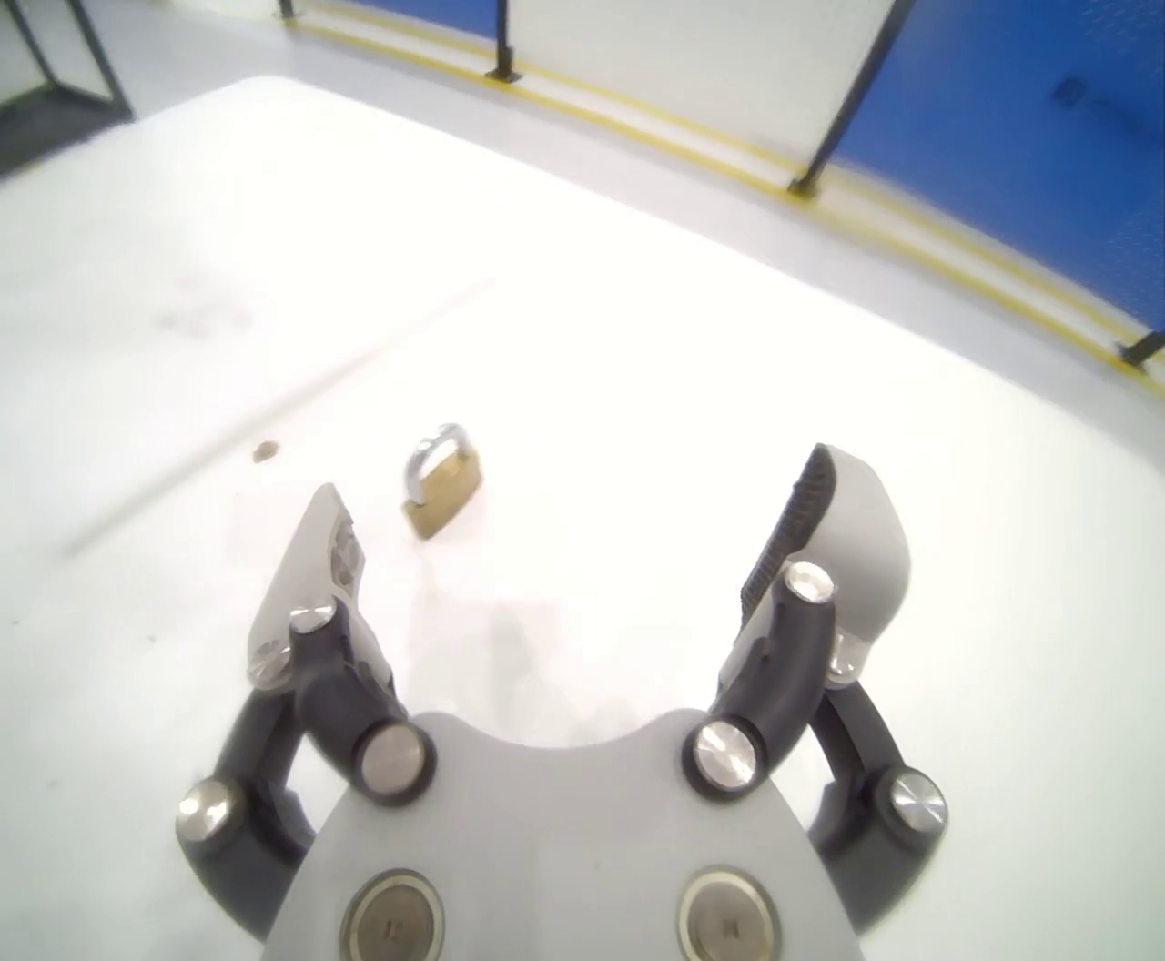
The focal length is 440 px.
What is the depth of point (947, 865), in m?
0.174
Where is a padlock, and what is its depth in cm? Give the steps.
Position in the image: (447, 489)
Opposite edges: (405, 513), (470, 444)
Apparent size = √((470 - 405)² + (513 - 444)²) = 95 px
Real size ≈ 4.6 cm
Distance = focal length × real size / apparent size = 440 × 4.6 / 95 = 21.3 cm
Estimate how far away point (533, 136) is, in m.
1.707
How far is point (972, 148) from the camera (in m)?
1.401
